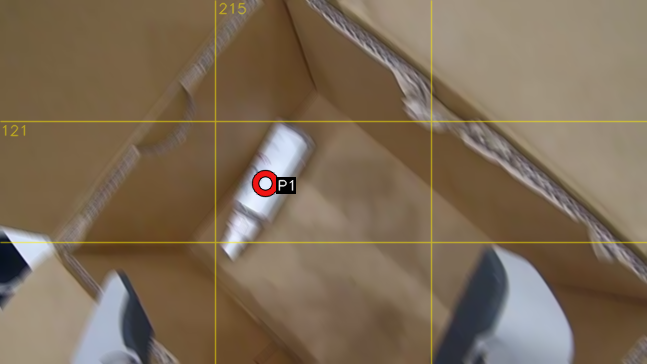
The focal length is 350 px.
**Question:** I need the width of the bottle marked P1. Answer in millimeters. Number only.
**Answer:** 40

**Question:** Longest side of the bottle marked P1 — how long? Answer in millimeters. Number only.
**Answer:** 140

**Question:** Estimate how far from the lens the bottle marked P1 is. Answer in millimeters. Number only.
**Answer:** 322

